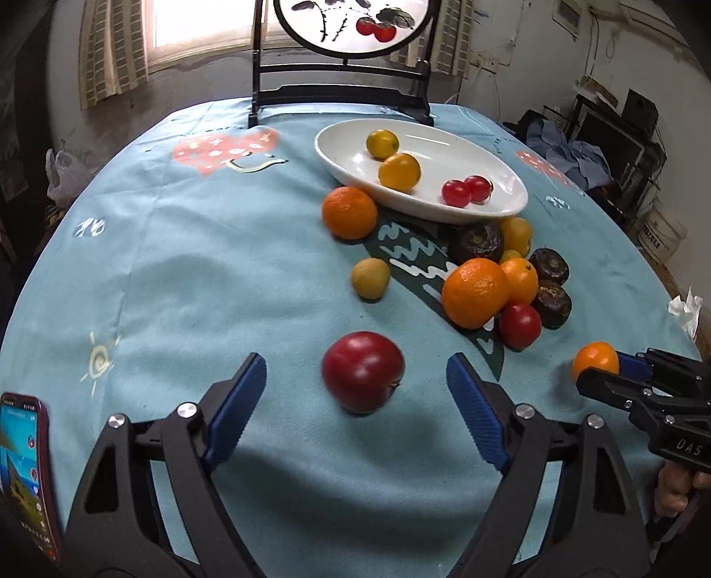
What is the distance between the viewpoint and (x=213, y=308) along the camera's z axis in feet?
0.520

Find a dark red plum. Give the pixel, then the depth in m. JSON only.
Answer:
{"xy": [362, 370], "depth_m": 0.113}

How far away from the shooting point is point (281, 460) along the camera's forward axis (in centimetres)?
10.0

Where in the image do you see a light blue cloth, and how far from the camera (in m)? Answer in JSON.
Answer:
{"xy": [200, 276], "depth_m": 0.173}

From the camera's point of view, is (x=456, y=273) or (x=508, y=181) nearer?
(x=456, y=273)

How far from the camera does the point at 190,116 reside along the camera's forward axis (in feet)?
1.462

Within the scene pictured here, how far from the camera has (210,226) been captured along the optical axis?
0.206m

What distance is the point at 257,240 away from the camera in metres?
0.202

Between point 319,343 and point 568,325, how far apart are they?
205 mm

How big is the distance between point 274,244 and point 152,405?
144 mm

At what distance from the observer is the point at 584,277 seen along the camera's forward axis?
0.730ft

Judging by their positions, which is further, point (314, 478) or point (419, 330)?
point (419, 330)

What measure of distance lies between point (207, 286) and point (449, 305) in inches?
6.32

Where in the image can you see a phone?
(26, 471)

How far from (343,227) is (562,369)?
200 mm

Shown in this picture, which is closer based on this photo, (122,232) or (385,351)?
(385,351)

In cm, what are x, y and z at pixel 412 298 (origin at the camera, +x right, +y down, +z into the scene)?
(3.9, 1.1, 18.5)

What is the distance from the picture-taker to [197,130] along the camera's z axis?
37.1 centimetres

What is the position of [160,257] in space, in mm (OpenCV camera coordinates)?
(-155, -19, 176)

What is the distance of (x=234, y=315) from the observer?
158 mm

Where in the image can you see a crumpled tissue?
(686, 306)
